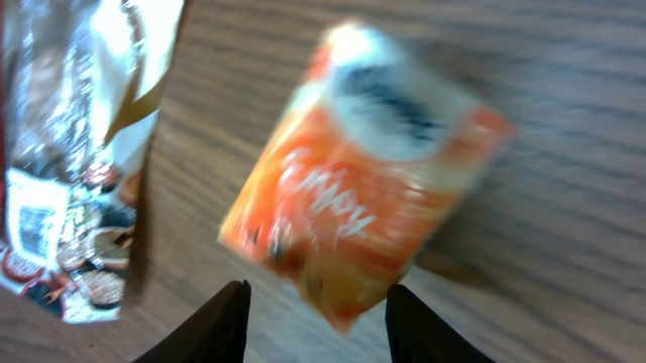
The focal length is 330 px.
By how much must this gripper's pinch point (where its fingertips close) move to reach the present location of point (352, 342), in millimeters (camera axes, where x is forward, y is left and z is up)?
(27, -12, -26)

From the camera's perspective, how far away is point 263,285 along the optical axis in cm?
13.3

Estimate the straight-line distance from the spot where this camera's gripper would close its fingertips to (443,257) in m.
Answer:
0.043

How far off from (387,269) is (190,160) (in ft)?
0.314

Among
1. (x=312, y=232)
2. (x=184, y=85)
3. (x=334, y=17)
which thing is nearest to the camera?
(x=312, y=232)

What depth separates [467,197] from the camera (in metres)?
0.102

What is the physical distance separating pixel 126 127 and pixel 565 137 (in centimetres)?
15.4

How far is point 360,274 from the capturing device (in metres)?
0.082

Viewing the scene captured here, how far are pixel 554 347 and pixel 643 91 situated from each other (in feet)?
0.250

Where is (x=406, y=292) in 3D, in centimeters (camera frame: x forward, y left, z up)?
(8.4, -2.2, -2.9)

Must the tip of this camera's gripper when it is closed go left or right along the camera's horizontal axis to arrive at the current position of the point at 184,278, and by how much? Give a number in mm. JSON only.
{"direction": "left", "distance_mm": 61}

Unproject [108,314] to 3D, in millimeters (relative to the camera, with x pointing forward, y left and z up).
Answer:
(142, 93, -59)

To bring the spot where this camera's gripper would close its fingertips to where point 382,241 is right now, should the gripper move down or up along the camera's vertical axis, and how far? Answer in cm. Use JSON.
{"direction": "up", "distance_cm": 2.0}

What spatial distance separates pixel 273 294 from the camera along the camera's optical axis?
13.2 centimetres

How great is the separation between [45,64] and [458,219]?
0.159m

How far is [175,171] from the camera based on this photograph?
0.464 ft

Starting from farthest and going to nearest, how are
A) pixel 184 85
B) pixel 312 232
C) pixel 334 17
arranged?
pixel 184 85 → pixel 334 17 → pixel 312 232

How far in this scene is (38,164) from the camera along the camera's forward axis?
0.127 meters

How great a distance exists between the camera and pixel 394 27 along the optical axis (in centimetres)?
10.3

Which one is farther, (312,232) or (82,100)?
(82,100)

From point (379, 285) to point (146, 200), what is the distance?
0.117m

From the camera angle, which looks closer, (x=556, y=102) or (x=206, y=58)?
(x=556, y=102)

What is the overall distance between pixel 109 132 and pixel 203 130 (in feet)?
0.121

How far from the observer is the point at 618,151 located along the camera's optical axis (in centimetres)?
8.7

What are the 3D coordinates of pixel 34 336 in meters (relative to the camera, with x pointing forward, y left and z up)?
(0.197, 0.173, -0.095)

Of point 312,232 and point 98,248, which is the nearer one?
point 312,232

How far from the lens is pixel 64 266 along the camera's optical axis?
0.135 meters
